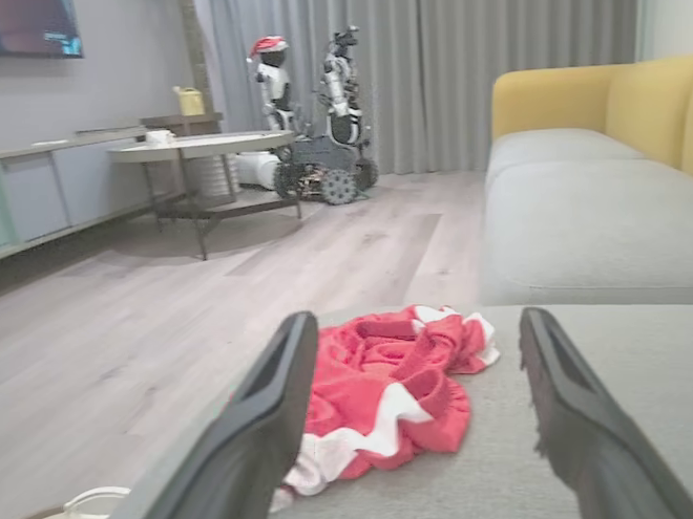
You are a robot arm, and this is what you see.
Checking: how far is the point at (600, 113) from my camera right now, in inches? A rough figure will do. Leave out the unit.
104
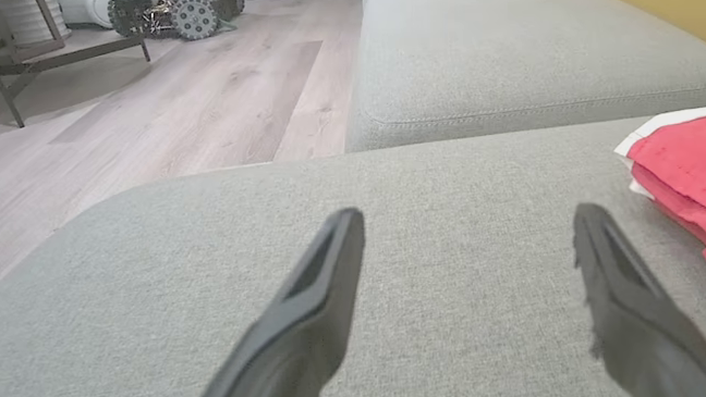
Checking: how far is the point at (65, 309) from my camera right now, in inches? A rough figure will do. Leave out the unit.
15
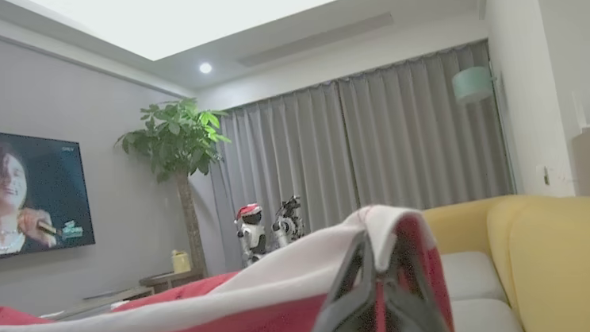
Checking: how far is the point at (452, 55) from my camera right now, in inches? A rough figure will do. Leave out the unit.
138
